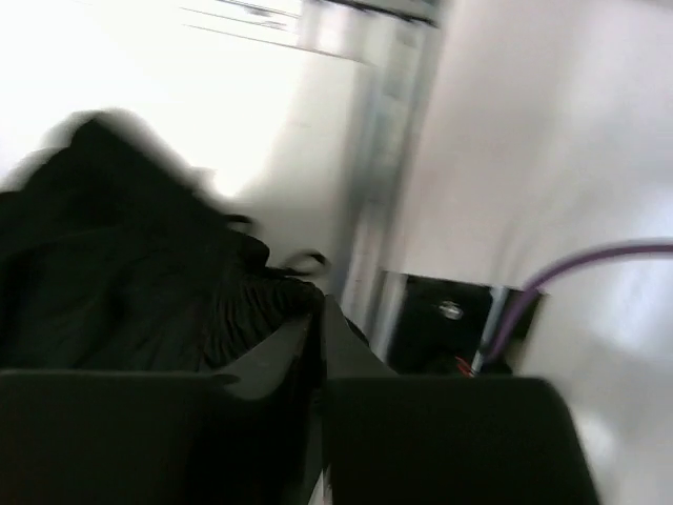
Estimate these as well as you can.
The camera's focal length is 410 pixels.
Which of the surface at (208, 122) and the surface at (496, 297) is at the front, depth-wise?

The surface at (208, 122) is in front.

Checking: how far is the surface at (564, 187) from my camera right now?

Approximately 27.3cm.

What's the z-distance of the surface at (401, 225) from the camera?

27.1cm.

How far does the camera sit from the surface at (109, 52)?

It's roughly 22.4cm from the lens.

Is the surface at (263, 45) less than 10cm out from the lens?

Nope.

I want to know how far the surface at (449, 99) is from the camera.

Estimated at 24.5cm.

